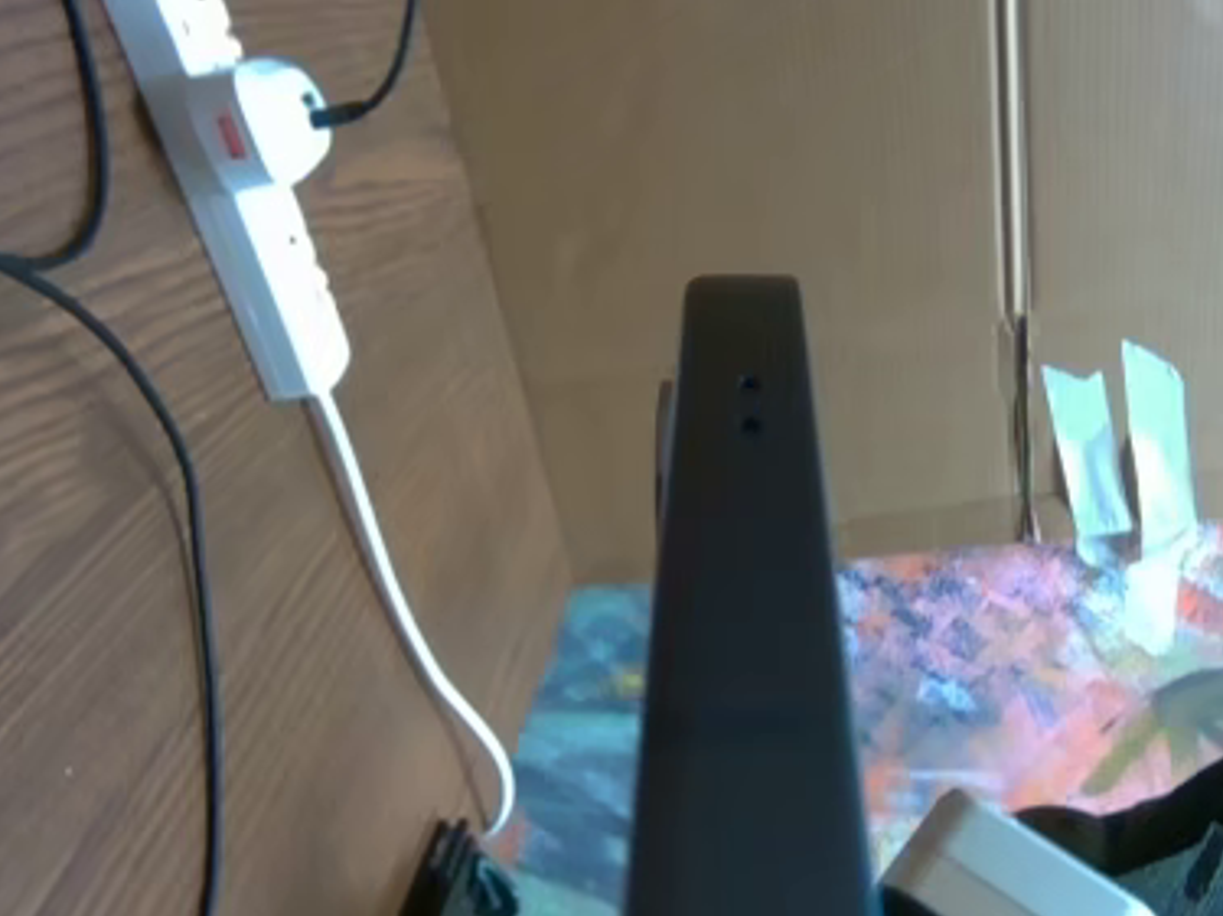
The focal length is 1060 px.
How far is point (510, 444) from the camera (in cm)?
89.1
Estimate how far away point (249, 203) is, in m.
0.487
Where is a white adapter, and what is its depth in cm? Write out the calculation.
Location: (226, 99)
Edge pixels: (191, 205), (326, 149)
Size in pixels = sqrt((326 - 191)^2 + (205 - 149)^2) = 146 px
Real size: about 6.6 cm
Distance = focal length * real size / size in pixels = 1060 * 6.6 / 146 = 47.9 cm
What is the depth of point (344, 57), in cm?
66.2
